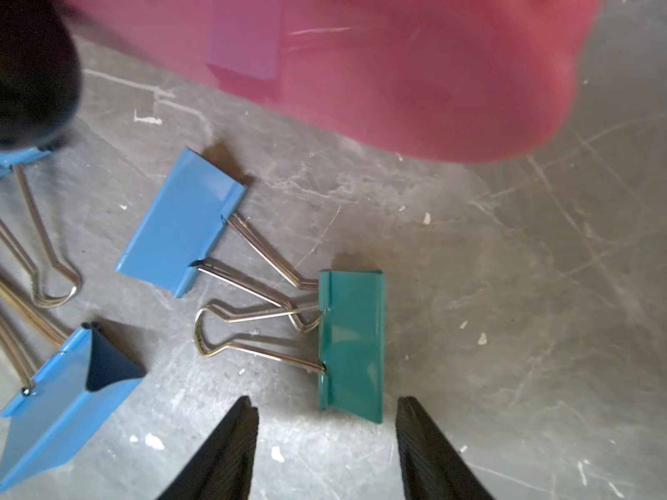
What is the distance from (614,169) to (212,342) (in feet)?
0.607

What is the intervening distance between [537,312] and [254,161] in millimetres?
136

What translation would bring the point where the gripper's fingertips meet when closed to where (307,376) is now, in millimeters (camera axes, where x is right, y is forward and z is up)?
(-8, 28, -1)

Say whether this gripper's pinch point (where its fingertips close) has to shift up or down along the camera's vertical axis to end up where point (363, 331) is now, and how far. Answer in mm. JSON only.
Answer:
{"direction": "up", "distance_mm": 22}

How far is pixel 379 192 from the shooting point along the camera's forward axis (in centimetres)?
12.2

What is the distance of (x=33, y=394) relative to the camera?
0.114m

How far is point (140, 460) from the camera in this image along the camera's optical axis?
12.3 centimetres

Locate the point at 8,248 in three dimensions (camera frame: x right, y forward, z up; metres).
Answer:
(-0.147, 0.121, 0.001)

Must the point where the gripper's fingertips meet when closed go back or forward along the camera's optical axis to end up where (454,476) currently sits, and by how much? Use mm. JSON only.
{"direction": "back", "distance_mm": 32}

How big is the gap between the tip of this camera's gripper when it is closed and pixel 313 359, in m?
0.029

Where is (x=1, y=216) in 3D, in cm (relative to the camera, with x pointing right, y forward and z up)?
(-15.1, 12.1, 1.4)

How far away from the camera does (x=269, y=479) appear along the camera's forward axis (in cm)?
12.3

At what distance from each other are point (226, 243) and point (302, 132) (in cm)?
5.6

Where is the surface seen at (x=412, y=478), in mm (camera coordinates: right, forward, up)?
(23, 84, -63)

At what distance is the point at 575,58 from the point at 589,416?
0.464 feet

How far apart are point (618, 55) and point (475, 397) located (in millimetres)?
147

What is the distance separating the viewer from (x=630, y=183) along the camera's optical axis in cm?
12.3

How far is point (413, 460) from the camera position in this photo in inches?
3.14

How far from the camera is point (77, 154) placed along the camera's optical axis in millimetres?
121

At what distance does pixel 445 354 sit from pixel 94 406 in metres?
0.144

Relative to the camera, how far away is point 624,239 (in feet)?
0.405

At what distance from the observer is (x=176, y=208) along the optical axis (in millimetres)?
106
